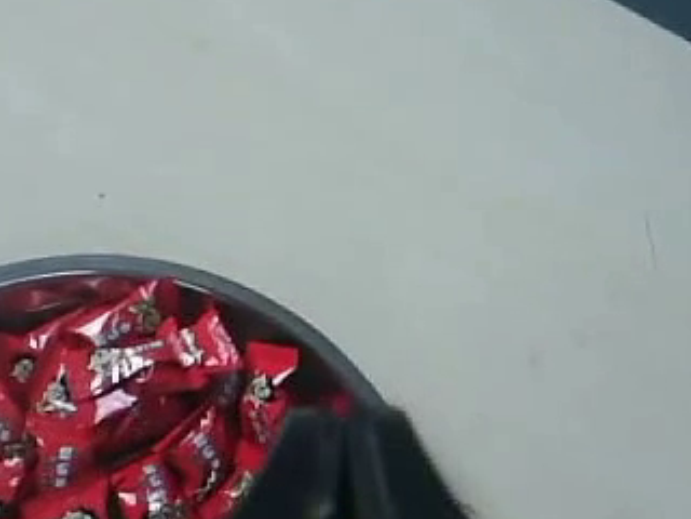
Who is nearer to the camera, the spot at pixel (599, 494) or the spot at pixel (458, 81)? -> the spot at pixel (599, 494)
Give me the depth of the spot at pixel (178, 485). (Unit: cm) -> 39 centimetres
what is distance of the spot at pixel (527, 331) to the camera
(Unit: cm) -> 47 centimetres
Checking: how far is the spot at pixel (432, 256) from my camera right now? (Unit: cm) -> 48 centimetres
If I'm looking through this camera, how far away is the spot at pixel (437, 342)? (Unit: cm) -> 46 centimetres
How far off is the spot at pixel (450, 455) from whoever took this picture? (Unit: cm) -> 43 centimetres
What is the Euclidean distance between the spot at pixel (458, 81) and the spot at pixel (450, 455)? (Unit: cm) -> 20 centimetres
